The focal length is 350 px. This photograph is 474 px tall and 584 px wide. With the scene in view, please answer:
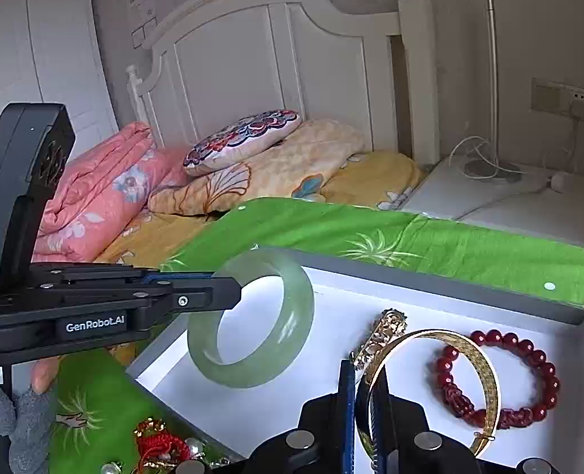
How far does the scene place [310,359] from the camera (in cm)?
23.5

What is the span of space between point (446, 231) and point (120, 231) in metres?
1.003

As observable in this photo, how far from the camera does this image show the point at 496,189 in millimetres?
689

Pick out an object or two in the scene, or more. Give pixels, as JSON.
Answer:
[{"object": "gold clip", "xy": [385, 331]}, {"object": "gold bangle", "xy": [487, 371]}, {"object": "dark red bead bracelet", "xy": [526, 348]}]

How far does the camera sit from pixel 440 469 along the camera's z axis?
0.183 feet

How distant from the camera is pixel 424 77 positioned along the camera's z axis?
824mm

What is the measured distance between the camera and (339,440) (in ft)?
0.240

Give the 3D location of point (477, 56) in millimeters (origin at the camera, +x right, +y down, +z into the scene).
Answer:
(455, -503, 743)

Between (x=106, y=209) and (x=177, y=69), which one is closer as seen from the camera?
(x=106, y=209)

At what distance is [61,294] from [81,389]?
212 millimetres

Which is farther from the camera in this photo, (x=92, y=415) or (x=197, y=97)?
(x=197, y=97)

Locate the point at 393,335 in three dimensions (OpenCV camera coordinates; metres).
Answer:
(0.070, 0.068, 0.226)

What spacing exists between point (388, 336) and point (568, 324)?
0.132m

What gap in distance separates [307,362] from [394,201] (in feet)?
1.993

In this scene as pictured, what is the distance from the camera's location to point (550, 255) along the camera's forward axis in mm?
262

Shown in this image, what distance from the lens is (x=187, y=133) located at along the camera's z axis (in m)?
1.563

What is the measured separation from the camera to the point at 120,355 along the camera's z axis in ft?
0.942

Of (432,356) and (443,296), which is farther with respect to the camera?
(443,296)
